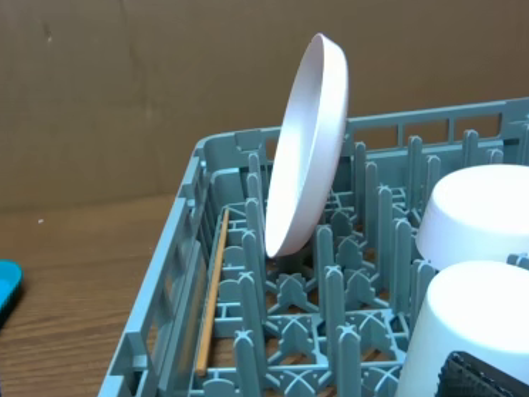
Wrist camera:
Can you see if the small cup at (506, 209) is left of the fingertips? No
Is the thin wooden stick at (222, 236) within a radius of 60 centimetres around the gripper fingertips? Yes
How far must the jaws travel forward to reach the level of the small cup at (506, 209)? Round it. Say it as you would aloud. Twenty-one centimetres
